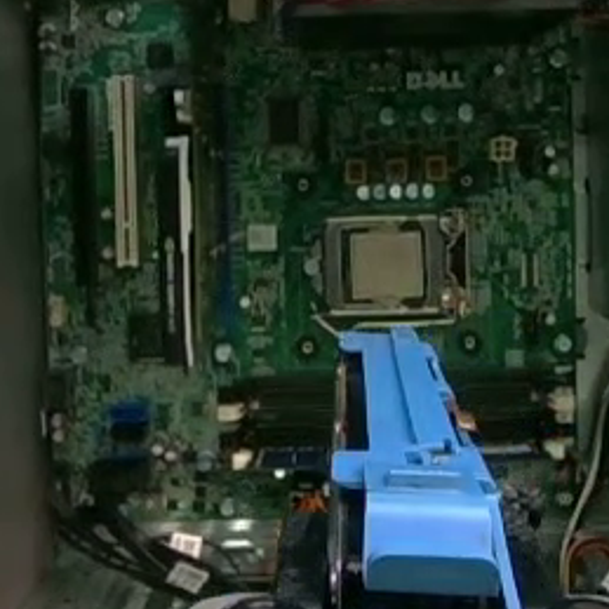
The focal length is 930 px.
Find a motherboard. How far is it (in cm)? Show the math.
Position in the image: (266, 191)
Opposite edges: (48, 251), (575, 238)
Span in the image = √((575 - 48)² + (251 - 238)²) = 527 px
Actual span ≈ 24.2 cm
Depth = focal length × actual span / span in the image = 930 × 24.2 / 527 = 42.7 cm
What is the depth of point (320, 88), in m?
0.427
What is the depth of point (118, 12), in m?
0.423
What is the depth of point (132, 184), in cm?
41.4
